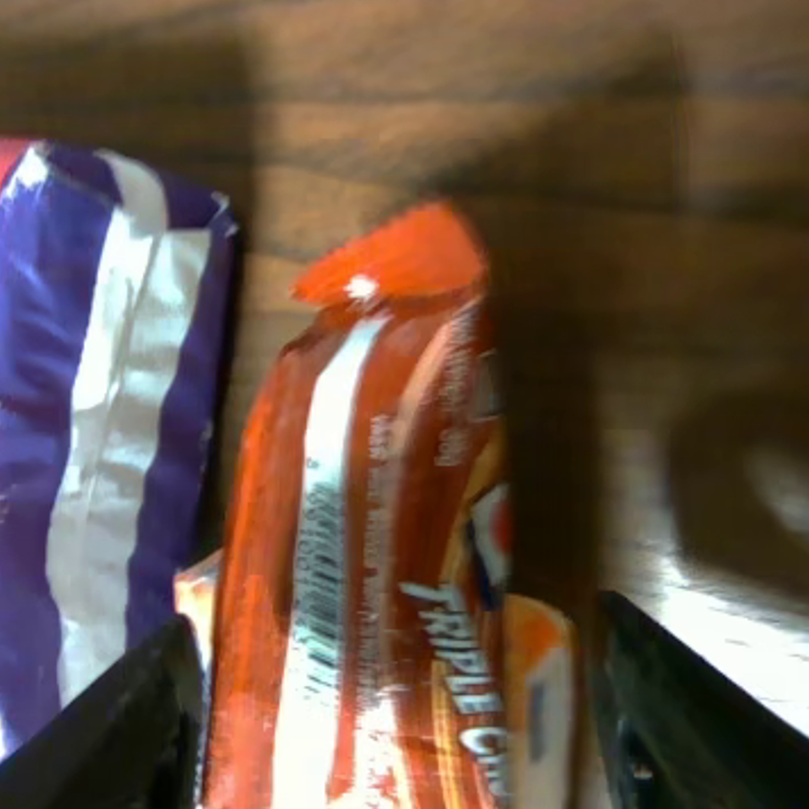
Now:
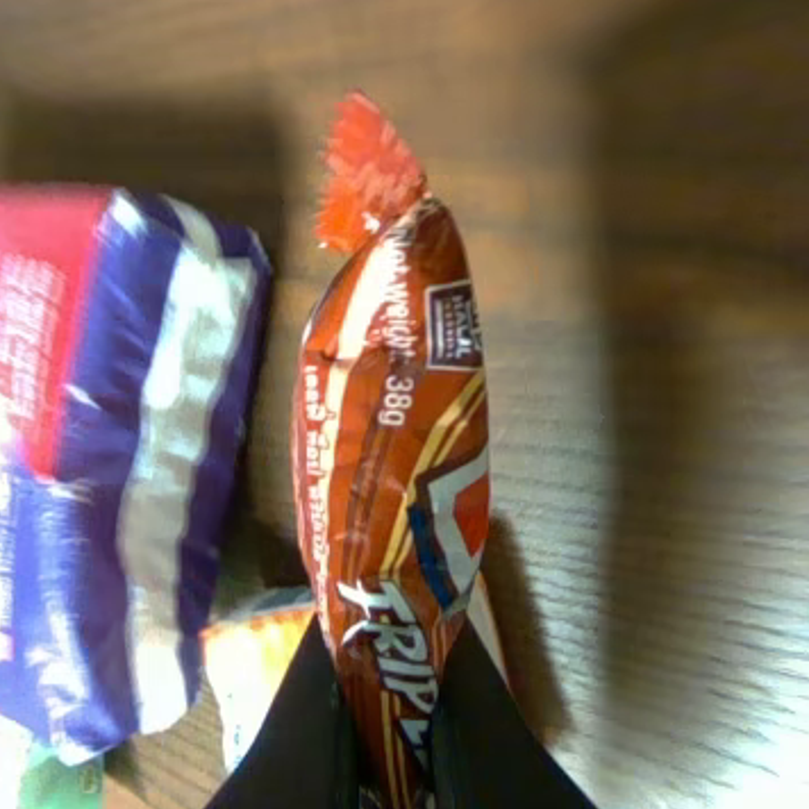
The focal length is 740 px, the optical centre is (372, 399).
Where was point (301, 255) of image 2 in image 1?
[275, 228]
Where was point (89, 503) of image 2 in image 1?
[3, 525]
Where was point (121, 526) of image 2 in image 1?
[51, 549]
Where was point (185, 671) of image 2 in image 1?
hidden
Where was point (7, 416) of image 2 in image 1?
out of view
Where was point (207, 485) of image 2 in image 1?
[164, 496]
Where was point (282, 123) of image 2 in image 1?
[255, 61]
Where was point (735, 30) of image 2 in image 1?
out of view
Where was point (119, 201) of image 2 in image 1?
[31, 159]
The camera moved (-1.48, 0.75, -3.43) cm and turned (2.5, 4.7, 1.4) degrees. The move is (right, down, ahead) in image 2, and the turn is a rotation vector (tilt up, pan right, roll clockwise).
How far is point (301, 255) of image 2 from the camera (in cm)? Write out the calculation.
Same point in image 1: (275, 228)
Lens distortion: small
Without the rotation = (275, 228) rotated by (-2.5, -4.7, -1.4) degrees = (210, 263)
Parallax in x = 210 - 301 = -91 px
Pixels from centre = 210 - 372 = -162 px
Depth = (focal length * move right - pixels from centre * move ahead) / parallax = (740 * (-1.48) - (-162) * (-3.43)) / (-91) = (-1095.2 - 555.66) / (-91) = -1650.86 / (-91) = 18.1 cm
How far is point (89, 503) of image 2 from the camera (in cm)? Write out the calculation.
Same point in image 1: (3, 525)
Lens distortion: small
Without the rotation = (3, 525) rotated by (-2.5, -4.7, -1.4) degrees = (-76, 575)
Parallax in x = -76 - 89 = -165 px
Pixels from centre = -76 - 372 = -448 px
Depth = (focal length * move right - pixels from centre * move ahead) / parallax = (740 * (-1.48) - (-448) * (-3.43)) / (-165) = (-1095.2 - 1536.64) / (-165) = -2631.84 / (-165) = 16.0 cm
